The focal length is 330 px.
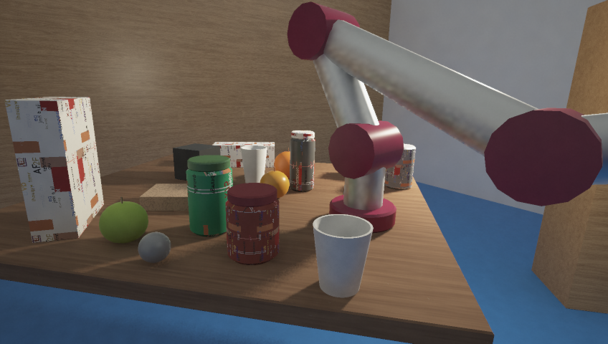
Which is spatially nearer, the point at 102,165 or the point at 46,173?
the point at 46,173

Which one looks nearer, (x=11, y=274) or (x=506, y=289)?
(x=11, y=274)

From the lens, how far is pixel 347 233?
43.4 centimetres

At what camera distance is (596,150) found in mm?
293

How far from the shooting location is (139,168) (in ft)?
3.276

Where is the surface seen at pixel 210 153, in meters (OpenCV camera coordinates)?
(-0.253, -0.051, 0.880)

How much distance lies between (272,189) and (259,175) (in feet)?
1.254

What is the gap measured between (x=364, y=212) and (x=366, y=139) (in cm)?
13.2

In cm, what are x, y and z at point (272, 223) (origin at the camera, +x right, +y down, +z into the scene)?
(-4.5, 7.2, 45.7)

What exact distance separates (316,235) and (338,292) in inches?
2.96

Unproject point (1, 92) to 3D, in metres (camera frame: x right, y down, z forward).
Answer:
(-1.944, -0.514, 2.098)

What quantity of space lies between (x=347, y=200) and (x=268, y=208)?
20.4 cm

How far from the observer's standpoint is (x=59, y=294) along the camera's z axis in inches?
69.08

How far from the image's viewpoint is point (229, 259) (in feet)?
1.571

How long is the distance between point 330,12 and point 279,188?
1.189 feet

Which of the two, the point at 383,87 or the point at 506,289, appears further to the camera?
the point at 506,289

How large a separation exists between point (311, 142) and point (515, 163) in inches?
19.05

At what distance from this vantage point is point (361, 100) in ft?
1.883

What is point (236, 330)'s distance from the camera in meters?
1.530

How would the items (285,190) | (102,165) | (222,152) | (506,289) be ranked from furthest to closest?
(102,165) > (506,289) > (222,152) > (285,190)

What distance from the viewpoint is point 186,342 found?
145.0 cm

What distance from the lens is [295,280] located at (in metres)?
0.429

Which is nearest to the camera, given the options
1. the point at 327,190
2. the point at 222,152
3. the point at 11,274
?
the point at 11,274
